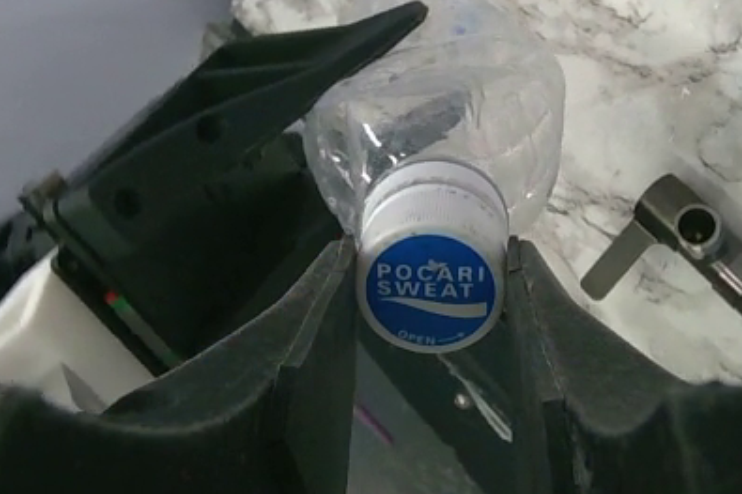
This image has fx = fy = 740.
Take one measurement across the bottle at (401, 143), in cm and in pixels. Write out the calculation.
Physical size: about 6.6 cm
Endpoints: (311, 110), (547, 197)
Size in pixels = sqrt((547 - 311)^2 + (197 - 110)^2) = 252 px
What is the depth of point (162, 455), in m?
0.044
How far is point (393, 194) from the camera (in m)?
0.146
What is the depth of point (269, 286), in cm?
22.4
